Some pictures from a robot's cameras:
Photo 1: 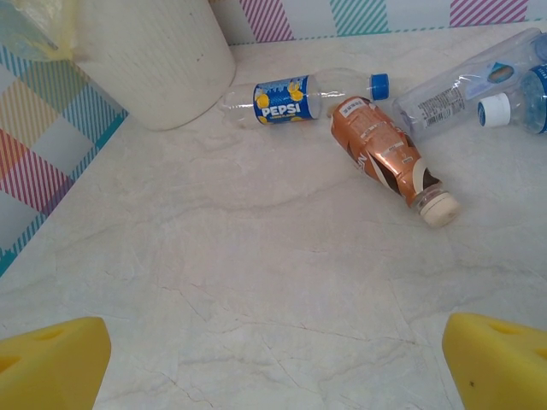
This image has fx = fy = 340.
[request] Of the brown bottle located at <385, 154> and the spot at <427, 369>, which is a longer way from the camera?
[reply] The brown bottle located at <385, 154>.
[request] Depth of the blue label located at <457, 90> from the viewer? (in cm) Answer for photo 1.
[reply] ~33.9 cm.
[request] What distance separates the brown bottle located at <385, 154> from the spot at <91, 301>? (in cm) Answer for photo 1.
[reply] ~41.6 cm.
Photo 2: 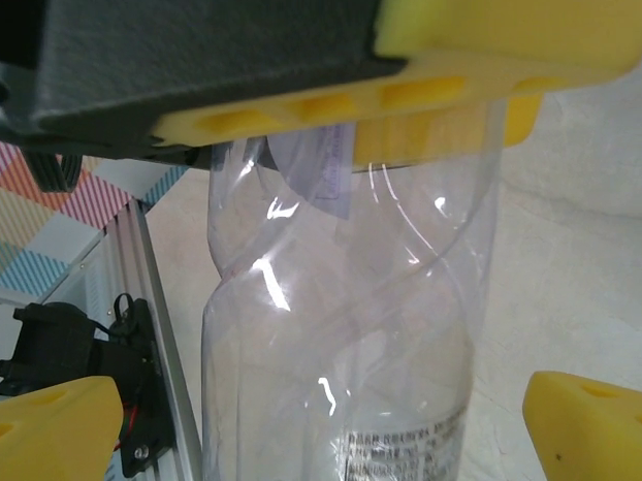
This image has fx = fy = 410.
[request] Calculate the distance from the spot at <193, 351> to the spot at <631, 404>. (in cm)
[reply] ~41.3 cm.
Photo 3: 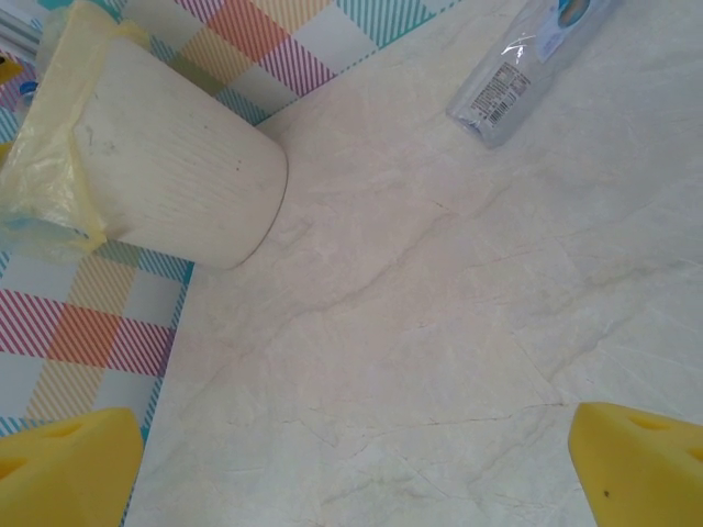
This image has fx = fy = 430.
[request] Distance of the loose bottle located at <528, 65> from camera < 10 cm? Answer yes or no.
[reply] No.
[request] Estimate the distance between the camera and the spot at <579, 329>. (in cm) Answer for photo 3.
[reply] ~28.2 cm.
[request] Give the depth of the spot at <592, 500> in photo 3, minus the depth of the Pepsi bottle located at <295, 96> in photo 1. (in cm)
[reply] -34.3 cm.
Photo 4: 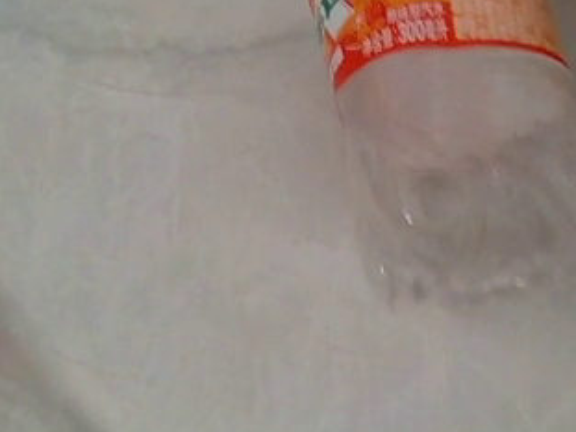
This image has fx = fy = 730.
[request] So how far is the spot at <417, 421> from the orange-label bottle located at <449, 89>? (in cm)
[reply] ~9.2 cm.
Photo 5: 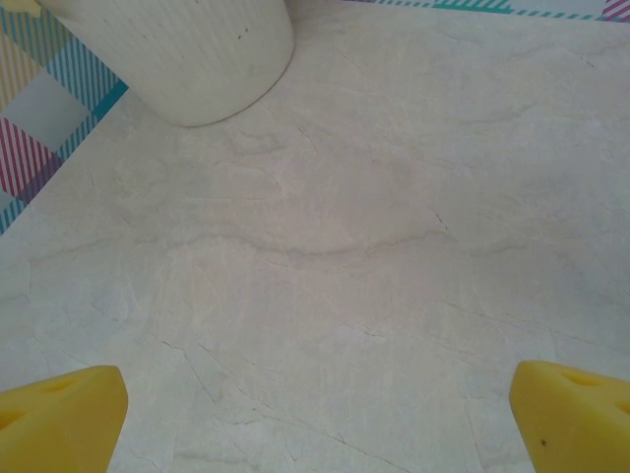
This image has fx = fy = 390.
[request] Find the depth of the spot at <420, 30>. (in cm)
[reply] ~44.3 cm.
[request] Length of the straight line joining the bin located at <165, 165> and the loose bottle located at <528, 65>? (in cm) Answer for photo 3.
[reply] ~39.3 cm.
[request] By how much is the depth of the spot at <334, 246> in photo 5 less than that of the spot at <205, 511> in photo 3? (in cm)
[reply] 15.5 cm.
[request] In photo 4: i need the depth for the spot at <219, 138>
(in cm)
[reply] ~23.4 cm.
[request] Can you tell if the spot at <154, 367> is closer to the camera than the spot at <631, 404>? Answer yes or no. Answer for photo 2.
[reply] No.
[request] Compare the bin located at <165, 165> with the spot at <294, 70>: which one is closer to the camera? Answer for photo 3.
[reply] The bin located at <165, 165>.
